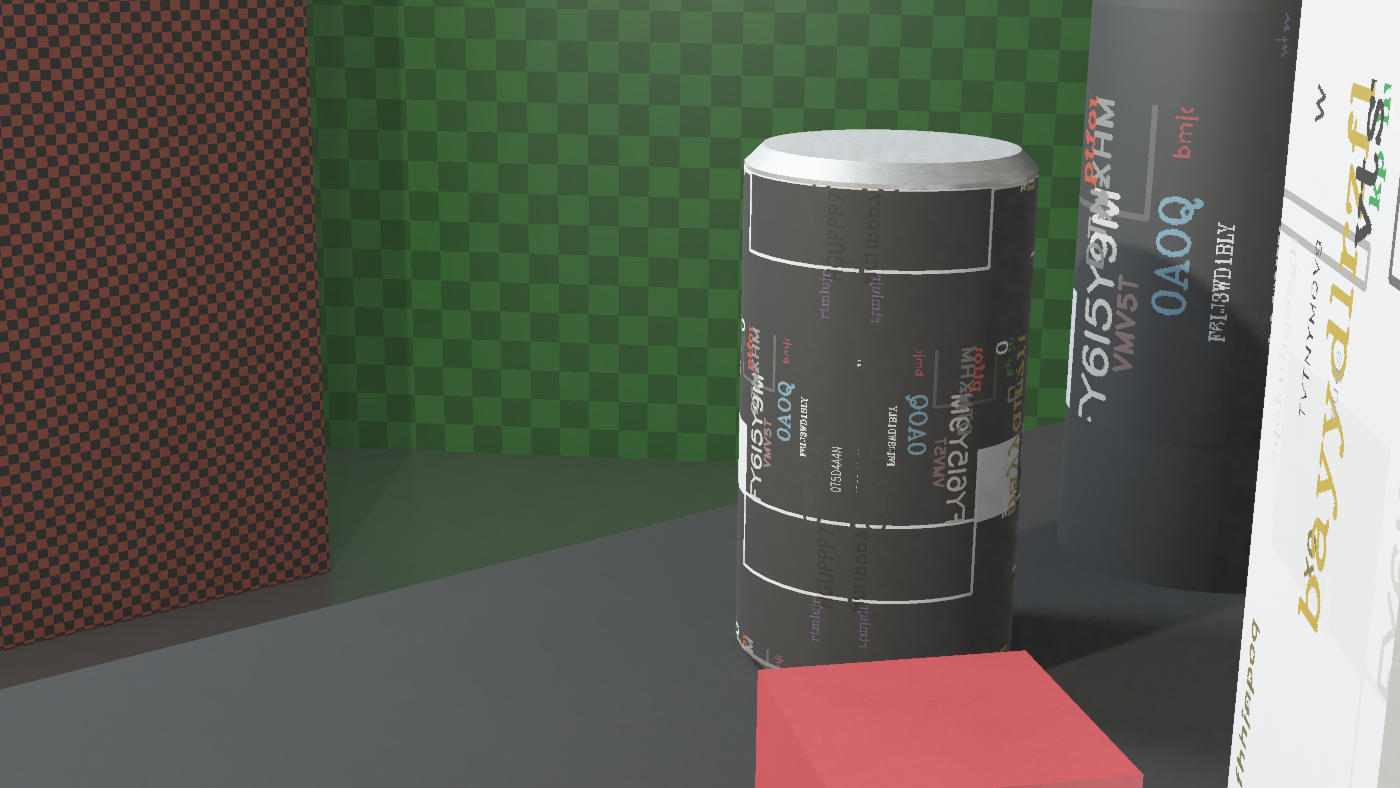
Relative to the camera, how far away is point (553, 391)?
146.44 inches

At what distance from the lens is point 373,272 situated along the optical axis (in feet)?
12.104

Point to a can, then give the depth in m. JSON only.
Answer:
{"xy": [882, 394], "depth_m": 0.396}

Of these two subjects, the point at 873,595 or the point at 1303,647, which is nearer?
the point at 1303,647

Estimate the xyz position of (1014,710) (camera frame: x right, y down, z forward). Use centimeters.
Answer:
(5.1, 5.1, 30.0)

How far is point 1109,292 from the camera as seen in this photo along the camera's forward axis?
484 millimetres

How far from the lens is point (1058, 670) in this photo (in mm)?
436

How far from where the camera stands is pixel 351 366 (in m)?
3.745

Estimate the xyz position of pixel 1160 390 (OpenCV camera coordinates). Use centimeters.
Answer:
(11.9, -0.1, 47.8)

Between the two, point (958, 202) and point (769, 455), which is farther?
point (769, 455)

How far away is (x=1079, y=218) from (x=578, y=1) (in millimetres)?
3112

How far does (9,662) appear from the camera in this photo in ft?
8.912

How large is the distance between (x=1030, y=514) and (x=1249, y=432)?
3.47 inches

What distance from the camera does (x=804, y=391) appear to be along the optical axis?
1.320 feet

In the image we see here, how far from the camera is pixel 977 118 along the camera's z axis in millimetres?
3503

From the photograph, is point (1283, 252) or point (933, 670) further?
point (933, 670)

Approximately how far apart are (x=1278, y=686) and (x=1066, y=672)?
171 mm

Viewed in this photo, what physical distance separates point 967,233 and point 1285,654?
149 mm
